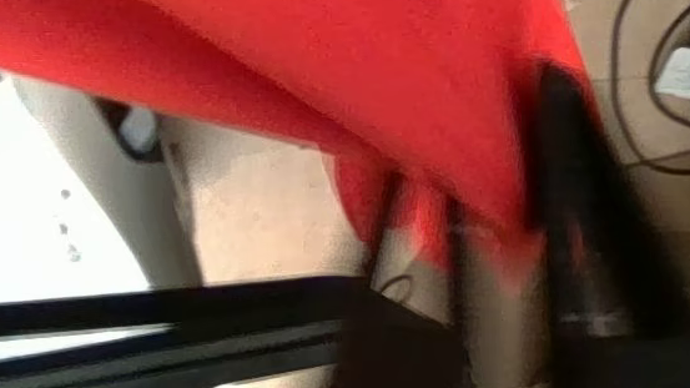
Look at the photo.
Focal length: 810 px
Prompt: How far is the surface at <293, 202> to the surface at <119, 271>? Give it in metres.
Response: Best guess: 0.391 metres.

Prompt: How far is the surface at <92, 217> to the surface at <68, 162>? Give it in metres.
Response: Best guess: 0.050 metres.

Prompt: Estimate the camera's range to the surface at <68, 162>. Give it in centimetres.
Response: Its depth is about 53.9 centimetres.

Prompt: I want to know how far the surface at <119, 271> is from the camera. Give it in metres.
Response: Roughly 0.605 metres from the viewpoint.

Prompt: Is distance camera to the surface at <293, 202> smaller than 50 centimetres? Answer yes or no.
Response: No

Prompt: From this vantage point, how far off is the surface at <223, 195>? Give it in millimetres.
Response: Close to 940 millimetres.

